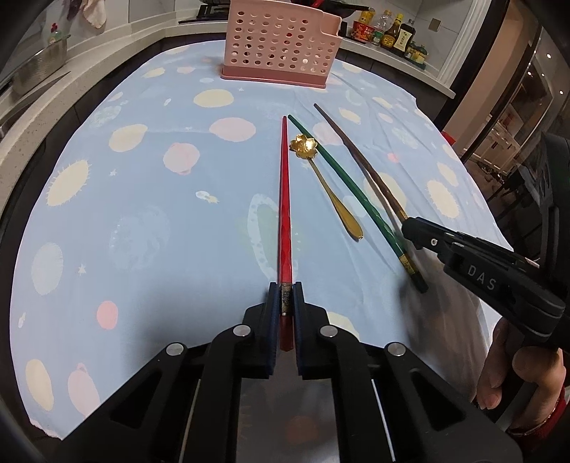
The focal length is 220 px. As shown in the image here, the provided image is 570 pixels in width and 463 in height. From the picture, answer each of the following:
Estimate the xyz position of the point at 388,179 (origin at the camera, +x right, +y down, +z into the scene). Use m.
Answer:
(0.113, -0.056, 0.218)

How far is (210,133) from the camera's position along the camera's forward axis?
0.198 metres

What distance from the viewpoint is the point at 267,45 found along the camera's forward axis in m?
0.242

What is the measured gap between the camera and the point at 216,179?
16.9 cm

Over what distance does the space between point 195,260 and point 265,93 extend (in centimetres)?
25.3

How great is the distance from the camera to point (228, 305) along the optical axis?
12.3 cm

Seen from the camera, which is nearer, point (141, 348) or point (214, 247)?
point (141, 348)

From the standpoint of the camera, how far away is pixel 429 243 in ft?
0.455

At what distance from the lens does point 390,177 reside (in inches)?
8.70

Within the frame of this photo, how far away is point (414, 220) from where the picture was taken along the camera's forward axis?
0.521 feet

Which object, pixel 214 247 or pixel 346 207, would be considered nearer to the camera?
pixel 214 247

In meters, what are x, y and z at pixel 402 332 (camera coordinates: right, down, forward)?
(0.087, 0.075, 0.133)

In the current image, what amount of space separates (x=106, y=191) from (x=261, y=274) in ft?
0.506

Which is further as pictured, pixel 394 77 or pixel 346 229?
pixel 394 77

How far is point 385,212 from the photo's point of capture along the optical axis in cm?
19.1

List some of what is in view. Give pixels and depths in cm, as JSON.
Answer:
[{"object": "pink basket", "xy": [278, 43], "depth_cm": 23.9}, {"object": "red chopstick", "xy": [284, 199], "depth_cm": 16.8}]

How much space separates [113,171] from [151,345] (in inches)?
6.26

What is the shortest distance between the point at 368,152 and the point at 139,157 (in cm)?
24.9
